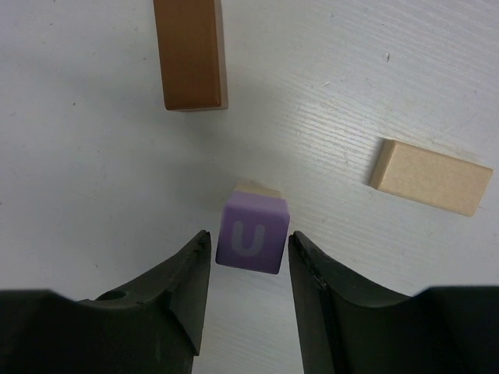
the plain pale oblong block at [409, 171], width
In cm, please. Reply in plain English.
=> The plain pale oblong block at [409, 171] is approximately 2.8 centimetres in width.
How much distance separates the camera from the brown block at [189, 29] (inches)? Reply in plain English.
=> Along the camera's viewing axis, the brown block at [189, 29] is 5.8 inches out.
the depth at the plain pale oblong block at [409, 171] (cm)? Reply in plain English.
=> Looking through the camera, the plain pale oblong block at [409, 171] is about 16.9 centimetres away.
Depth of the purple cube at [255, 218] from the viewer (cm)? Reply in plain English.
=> The camera sees the purple cube at [255, 218] at a depth of 13.6 centimetres.
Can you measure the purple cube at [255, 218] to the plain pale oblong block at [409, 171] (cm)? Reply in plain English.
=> The distance separating the purple cube at [255, 218] and the plain pale oblong block at [409, 171] is roughly 9.4 centimetres.
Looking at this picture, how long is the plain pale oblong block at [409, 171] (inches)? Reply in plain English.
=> The span of the plain pale oblong block at [409, 171] along its longest direction is 2.4 inches.
